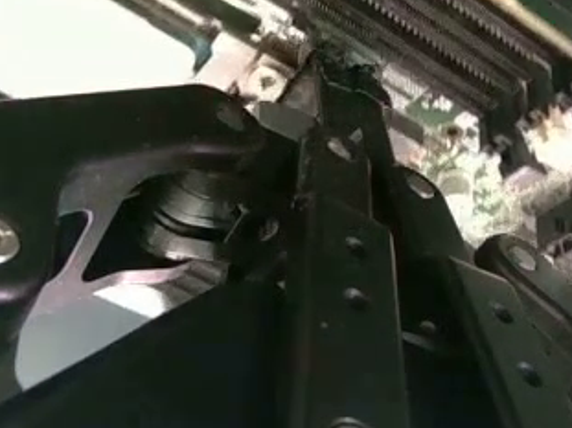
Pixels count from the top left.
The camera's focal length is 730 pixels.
The estimated depth of the cpu at 85,35 from the camera is fifteen centimetres.
Point 15,72 lies at roughly sixteen centimetres from the camera.
The distance between the lens and point 98,362 is seven centimetres.
In camera coordinates, point 552,320 has a depth of eleven centimetres.
